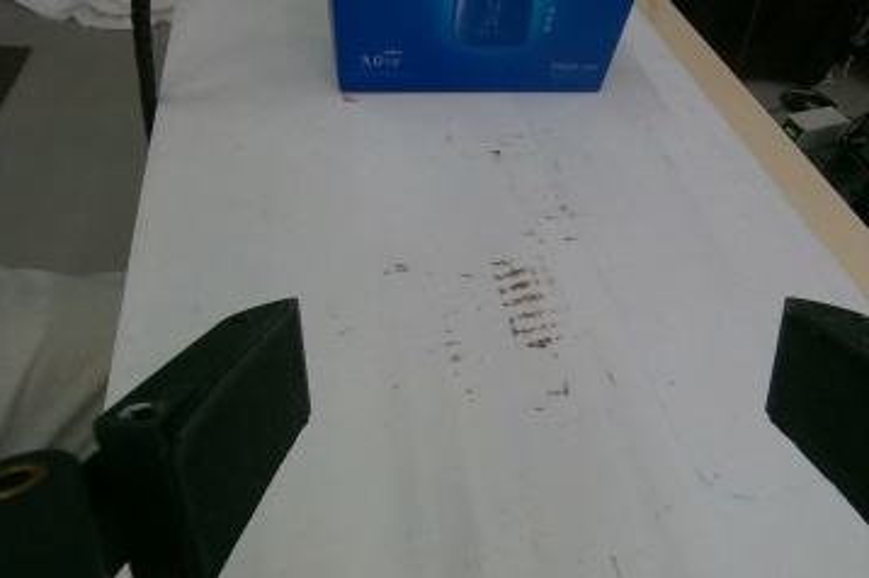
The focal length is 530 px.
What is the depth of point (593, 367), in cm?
32.6
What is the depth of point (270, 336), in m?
0.083
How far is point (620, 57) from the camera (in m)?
0.558
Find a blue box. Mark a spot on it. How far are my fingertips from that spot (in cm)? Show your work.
Where the fingertips would meet: at (530, 331), depth ≈ 11.2 cm
Blue box: at (416, 44), depth ≈ 43.1 cm
Ahead = object depth - fingertip depth = 43.1 - 11.2 = 31.9 cm
Right of the fingertips ≈ -6.8 cm
Down from the fingertips ≈ -21.1 cm
Straight-line distance = √(ahead² + right² + down²) = √(31.9² + (-6.8)² + (-21.1)²) = 38.8 cm
